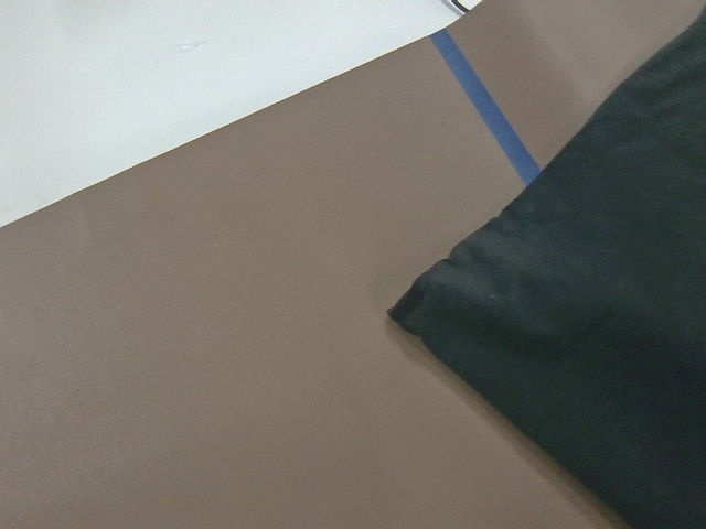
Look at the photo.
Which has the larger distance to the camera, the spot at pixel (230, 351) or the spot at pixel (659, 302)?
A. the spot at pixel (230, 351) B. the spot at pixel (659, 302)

A.

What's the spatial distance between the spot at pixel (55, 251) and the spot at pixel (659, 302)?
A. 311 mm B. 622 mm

A.

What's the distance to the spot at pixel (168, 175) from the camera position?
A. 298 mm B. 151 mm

A.

